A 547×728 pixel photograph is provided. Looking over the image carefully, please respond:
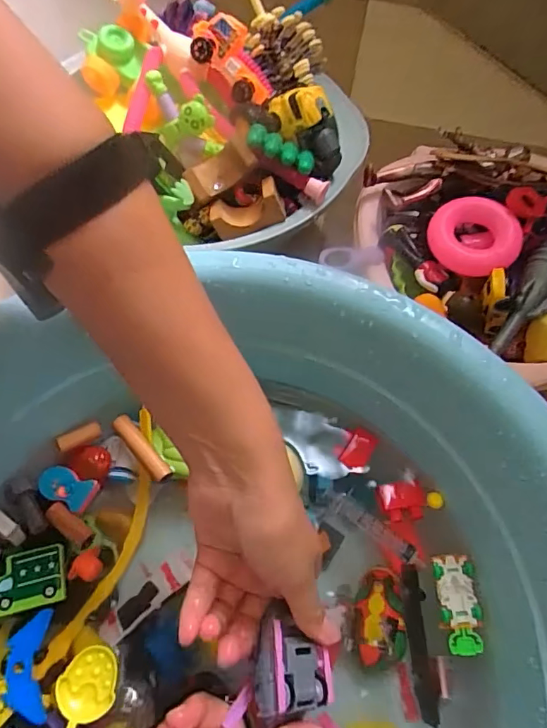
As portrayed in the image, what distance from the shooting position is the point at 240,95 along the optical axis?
1.455ft

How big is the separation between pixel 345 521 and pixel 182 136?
359mm

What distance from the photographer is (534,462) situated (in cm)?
27.6

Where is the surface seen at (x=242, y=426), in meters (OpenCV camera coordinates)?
(-0.015, 0.031, 0.232)

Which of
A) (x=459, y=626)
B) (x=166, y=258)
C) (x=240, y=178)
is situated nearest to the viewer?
(x=166, y=258)

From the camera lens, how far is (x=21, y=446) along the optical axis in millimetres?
329

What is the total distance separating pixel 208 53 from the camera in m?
0.42

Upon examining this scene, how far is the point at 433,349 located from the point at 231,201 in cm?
23.3

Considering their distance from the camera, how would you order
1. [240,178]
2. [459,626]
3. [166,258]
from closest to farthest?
[166,258]
[459,626]
[240,178]

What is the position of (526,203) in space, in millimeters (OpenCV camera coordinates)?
(215, -137, 402)

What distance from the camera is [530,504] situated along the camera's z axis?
0.926 feet

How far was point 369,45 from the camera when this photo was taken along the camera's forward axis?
0.72 metres

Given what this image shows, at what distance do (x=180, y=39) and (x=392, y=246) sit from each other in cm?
26.6

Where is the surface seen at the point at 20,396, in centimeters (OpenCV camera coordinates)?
(-16.8, 2.1, 31.4)

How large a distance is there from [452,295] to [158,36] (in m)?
0.35

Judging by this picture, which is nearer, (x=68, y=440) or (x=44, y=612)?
(x=44, y=612)

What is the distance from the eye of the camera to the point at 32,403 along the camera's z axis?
0.32 meters

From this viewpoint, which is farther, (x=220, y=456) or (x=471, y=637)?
(x=471, y=637)

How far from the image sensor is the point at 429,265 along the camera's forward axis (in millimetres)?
408

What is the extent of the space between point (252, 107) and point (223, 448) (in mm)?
337

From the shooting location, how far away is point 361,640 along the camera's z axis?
1.088 feet

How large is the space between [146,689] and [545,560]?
0.28m
